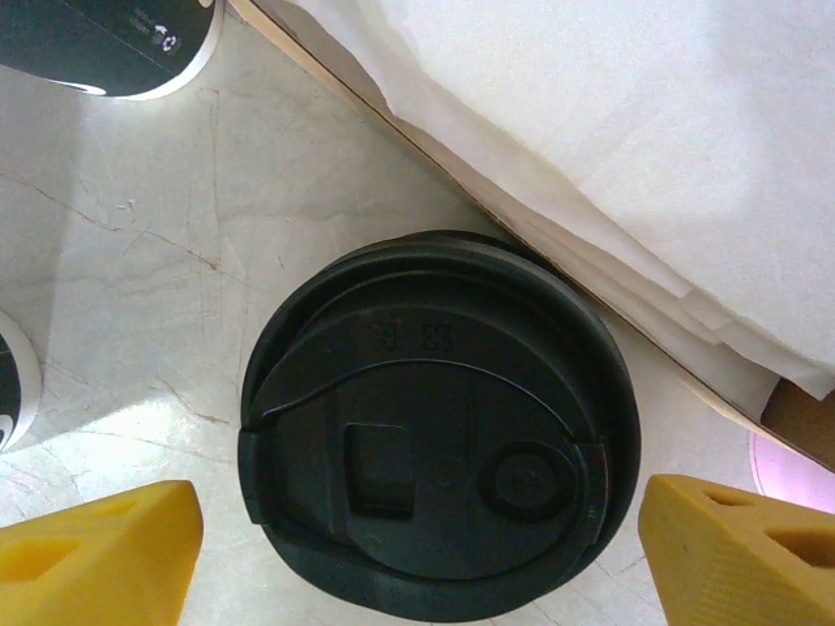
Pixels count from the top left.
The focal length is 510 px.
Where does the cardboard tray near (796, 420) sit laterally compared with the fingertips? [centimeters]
10.4 cm to the right

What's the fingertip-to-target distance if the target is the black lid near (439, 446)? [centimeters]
1.2 cm

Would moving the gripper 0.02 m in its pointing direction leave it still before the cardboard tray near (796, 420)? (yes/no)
Yes

